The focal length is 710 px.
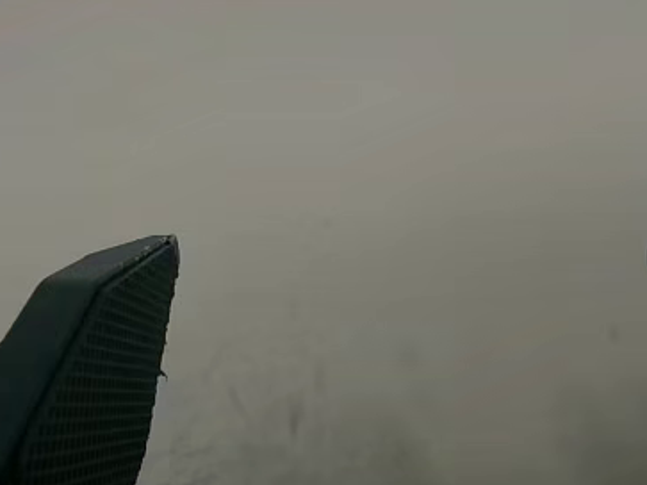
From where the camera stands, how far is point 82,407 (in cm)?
7.2

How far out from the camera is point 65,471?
0.069 meters

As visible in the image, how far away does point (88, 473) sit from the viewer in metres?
0.074

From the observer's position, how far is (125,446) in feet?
0.277

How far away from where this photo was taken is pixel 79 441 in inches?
2.82

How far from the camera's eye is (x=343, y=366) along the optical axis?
17.8cm

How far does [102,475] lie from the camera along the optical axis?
0.077 meters

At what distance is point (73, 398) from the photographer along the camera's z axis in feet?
0.230
